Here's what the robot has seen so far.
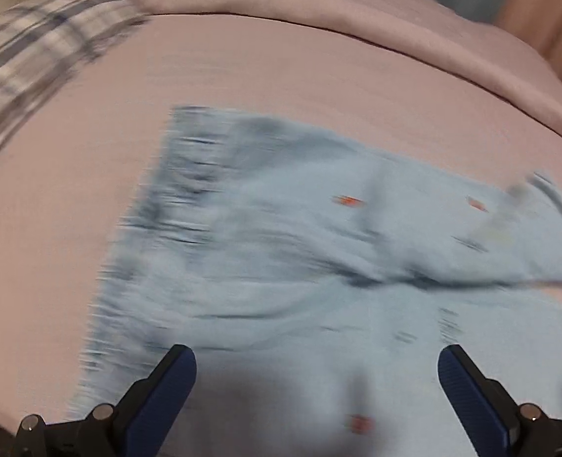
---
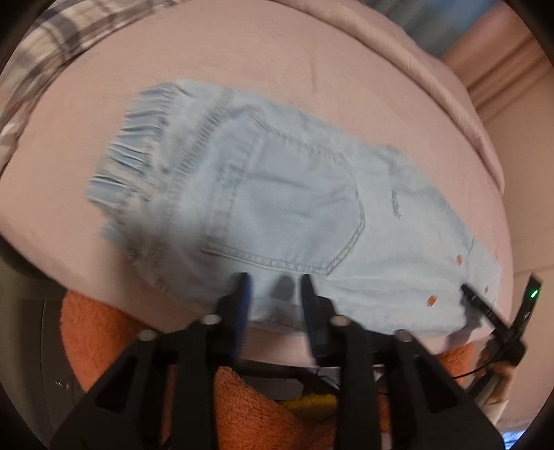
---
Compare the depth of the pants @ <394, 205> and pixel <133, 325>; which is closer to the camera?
pixel <133, 325>
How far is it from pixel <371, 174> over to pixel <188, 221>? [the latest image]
around 0.161 metres
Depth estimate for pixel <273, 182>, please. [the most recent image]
around 0.142 metres
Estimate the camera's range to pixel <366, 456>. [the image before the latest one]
around 0.124 metres
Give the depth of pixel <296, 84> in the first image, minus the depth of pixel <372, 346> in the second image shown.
0.286 metres
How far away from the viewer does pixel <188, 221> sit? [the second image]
around 0.116 metres
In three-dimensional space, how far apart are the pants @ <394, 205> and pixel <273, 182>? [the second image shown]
around 0.122 metres
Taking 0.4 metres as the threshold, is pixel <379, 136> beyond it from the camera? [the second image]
no
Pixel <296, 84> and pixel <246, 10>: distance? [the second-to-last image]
around 0.321 metres
